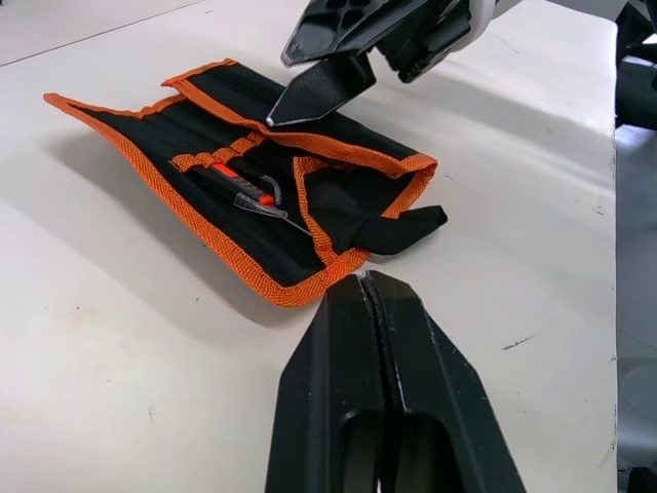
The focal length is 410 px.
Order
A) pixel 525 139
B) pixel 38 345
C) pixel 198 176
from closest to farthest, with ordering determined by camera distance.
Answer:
pixel 38 345
pixel 198 176
pixel 525 139

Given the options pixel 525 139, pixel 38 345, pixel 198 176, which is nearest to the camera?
pixel 38 345

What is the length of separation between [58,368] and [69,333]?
15 millimetres

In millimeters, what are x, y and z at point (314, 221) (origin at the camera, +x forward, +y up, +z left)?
(194, 11, 7)

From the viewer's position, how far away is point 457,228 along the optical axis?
0.23 m

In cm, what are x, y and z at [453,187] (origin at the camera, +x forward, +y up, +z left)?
(25.4, 3.6, -7.8)

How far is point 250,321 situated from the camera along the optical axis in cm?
16.9

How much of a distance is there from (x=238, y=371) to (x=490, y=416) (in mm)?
114

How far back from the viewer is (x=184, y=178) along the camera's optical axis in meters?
0.19

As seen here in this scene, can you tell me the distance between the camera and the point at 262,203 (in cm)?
19.2

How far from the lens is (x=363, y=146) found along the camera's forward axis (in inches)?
8.54

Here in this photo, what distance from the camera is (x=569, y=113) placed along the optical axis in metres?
0.35

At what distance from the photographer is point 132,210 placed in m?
0.20

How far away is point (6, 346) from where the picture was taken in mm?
151

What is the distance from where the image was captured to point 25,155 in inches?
8.76

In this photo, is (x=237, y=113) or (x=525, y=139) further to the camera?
(x=525, y=139)

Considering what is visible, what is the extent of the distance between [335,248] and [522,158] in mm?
187

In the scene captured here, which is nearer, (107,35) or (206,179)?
(206,179)

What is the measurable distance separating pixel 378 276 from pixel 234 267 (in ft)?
0.31

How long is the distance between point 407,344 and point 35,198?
21.4 cm

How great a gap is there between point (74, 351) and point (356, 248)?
0.406 feet

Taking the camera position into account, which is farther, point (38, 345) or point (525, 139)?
point (525, 139)

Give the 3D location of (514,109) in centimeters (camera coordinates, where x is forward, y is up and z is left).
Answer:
(34.6, 11.7, -16.0)
